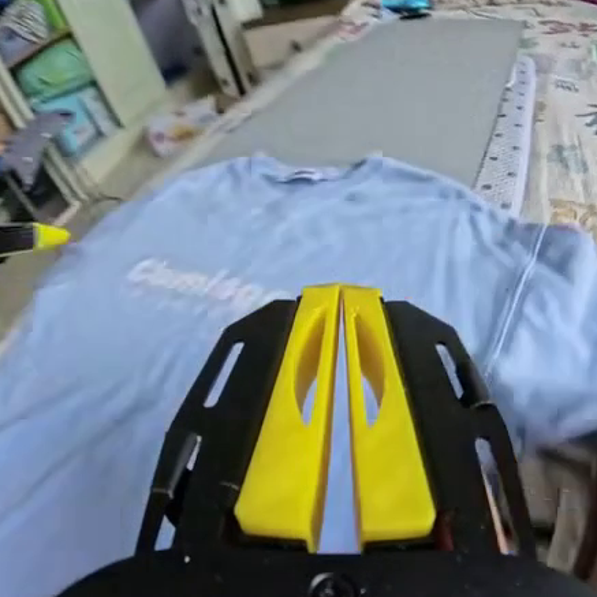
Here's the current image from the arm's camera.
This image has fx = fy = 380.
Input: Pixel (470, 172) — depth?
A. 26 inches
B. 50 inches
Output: A
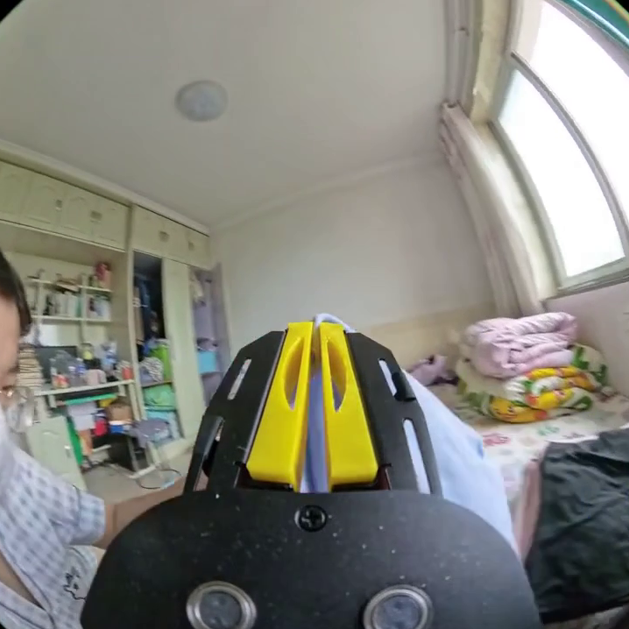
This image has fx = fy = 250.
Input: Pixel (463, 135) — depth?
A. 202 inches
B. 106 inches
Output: B
